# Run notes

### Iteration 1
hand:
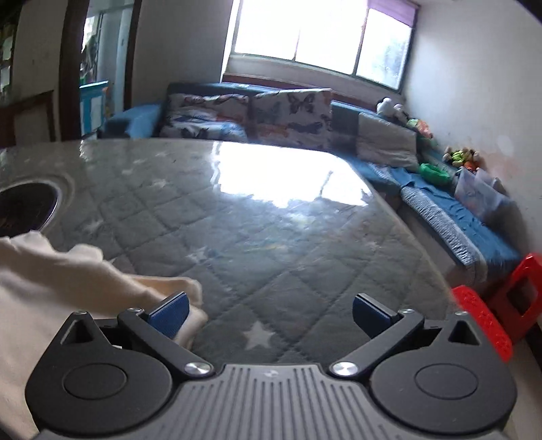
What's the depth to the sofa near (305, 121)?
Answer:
The sofa near (305, 121) sits about 68.8 inches away.

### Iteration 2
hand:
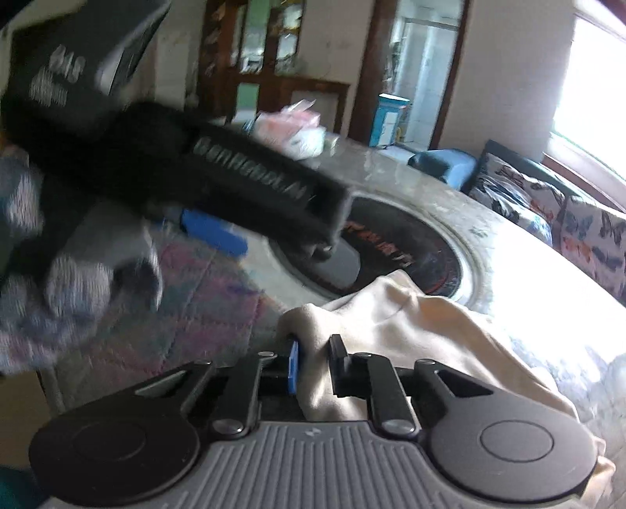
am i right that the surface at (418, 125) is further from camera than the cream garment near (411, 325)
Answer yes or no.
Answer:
Yes
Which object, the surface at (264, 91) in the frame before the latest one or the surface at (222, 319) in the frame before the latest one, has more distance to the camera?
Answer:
It's the surface at (264, 91) in the frame before the latest one.
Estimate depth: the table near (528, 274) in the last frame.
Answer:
It's roughly 13.4 inches from the lens.
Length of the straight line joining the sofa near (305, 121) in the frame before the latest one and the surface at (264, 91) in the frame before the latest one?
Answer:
Best guess: 16.1 inches.
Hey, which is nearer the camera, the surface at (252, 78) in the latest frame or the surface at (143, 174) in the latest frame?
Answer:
The surface at (143, 174) in the latest frame is the nearer one.
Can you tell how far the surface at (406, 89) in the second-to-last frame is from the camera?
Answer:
Somewhere near 91.9 inches.
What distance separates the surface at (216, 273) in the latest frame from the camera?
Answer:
The surface at (216, 273) in the latest frame sits about 9.8 inches away.
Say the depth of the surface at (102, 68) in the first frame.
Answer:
Estimated at 107.4 inches.
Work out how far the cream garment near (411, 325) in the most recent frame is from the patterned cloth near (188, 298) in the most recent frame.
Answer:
The distance is about 7.0 inches.
